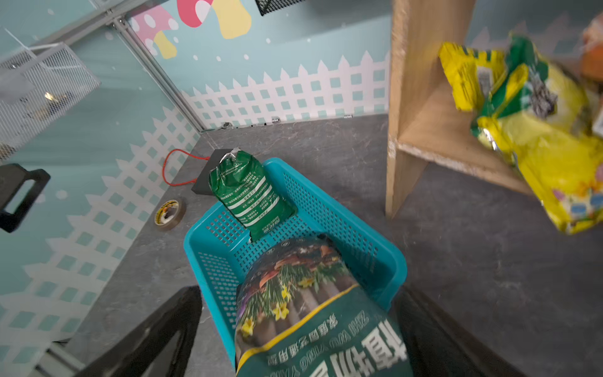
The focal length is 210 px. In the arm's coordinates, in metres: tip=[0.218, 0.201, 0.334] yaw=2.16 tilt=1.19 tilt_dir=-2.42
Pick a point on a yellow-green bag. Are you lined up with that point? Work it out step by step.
Yellow-green bag: at (537, 131)
Where the gripper would land if lowered vertically: (349, 344)
Offset right in the picture ≈ 0.186 m
Offset up in the picture ≈ 0.122 m
Picture right, in the arm's axes = (cos(yaw), sin(yaw)) = (cos(2.16), sin(2.16)) = (-0.556, 0.831)
Picture up, in the arm's axes = (-sin(yaw), cos(yaw)) = (-0.831, -0.556)
Move = offset right × picture right + offset up × picture up = 0.186 × (-0.556, 0.831) + 0.122 × (-0.831, -0.556) = (-0.205, 0.087) m
Goal = tip + move = (0.218, 0.201) + (-0.205, 0.087) = (0.013, 0.288) m
Length of the move = √((-0.205)² + 0.087²) = 0.223 m
Lined up (within 0.02 m)? 0.223 ≥ 0.02, so no
